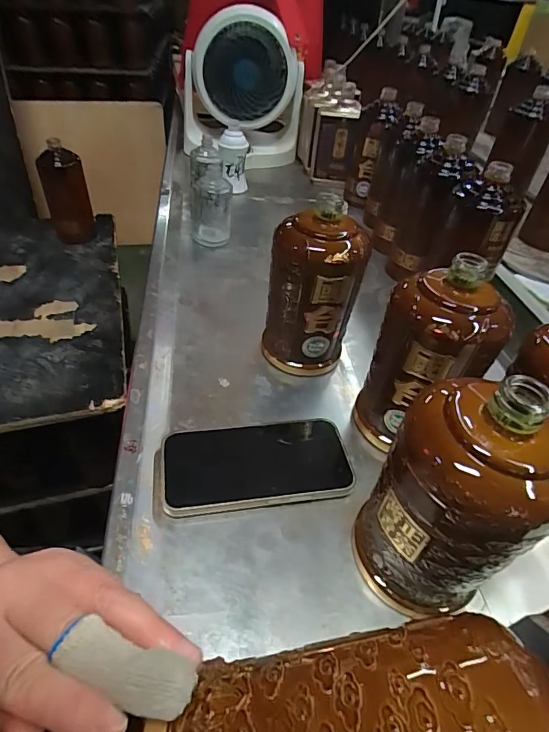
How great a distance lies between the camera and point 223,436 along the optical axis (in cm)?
38.7

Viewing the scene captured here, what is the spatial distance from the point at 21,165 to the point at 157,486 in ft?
5.082

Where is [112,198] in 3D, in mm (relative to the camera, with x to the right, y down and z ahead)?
(-623, -643, 1598)

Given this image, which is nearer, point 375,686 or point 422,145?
point 375,686

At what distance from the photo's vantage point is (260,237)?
0.671 meters

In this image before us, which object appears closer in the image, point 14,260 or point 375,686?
point 375,686

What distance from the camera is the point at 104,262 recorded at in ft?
2.634

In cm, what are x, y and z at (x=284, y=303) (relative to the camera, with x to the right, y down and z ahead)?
(0.9, -6.1, 41.6)

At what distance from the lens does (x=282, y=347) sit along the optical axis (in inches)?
17.91

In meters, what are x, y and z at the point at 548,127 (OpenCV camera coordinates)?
(0.441, -0.385, 0.684)

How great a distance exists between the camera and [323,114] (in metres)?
0.784

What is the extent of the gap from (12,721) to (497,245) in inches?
20.97

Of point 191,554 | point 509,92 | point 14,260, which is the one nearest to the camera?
point 191,554

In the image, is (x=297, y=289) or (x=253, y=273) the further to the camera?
(x=253, y=273)

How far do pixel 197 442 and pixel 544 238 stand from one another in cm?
64.1

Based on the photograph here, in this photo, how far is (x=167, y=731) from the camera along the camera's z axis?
165mm

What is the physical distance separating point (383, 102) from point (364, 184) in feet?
0.431

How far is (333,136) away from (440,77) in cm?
35.9

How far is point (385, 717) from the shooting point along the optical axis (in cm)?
15.5

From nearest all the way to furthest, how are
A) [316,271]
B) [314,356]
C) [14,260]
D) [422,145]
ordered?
[316,271], [314,356], [422,145], [14,260]

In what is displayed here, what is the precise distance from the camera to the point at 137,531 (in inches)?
12.76

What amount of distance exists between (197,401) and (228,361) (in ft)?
0.220

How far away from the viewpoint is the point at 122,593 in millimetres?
204
